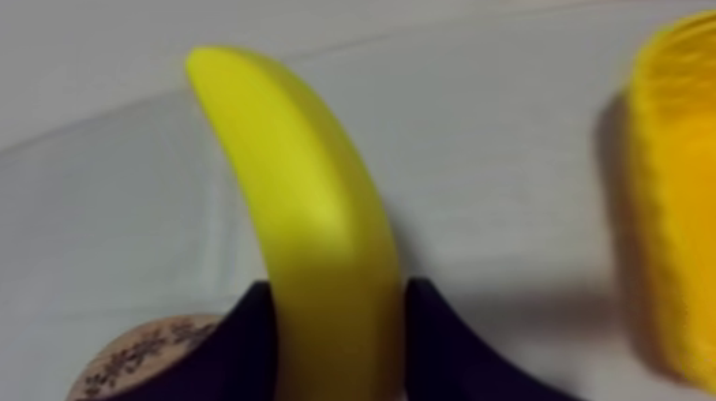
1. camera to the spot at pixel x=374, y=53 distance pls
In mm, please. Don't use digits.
Four hundred thirty-six millimetres.
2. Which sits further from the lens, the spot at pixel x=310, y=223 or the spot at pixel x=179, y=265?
The spot at pixel x=179, y=265.
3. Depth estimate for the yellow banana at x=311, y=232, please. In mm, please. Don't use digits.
One hundred twenty-five millimetres.
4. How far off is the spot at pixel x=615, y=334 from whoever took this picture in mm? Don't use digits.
Three hundred one millimetres.
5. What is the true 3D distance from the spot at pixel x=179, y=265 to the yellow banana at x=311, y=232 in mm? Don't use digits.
Three hundred seventeen millimetres.
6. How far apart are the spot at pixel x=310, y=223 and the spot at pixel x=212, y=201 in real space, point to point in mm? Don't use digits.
Three hundred eighteen millimetres.
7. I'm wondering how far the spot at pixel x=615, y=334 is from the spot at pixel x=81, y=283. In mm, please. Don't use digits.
Four hundred thirty-eight millimetres.
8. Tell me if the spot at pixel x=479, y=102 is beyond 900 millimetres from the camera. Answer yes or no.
No.
